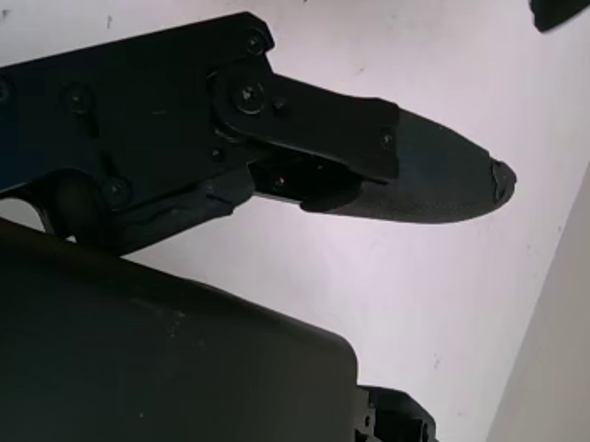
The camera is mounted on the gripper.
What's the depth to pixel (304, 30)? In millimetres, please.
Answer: Roughly 261 mm.
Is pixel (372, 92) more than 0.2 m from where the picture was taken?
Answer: Yes.
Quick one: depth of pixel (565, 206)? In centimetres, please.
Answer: Roughly 67.1 cm.
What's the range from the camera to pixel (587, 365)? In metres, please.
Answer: Roughly 0.765 m.
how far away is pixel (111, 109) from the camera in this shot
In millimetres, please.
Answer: Roughly 82 mm.
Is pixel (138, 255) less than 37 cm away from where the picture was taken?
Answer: Yes.
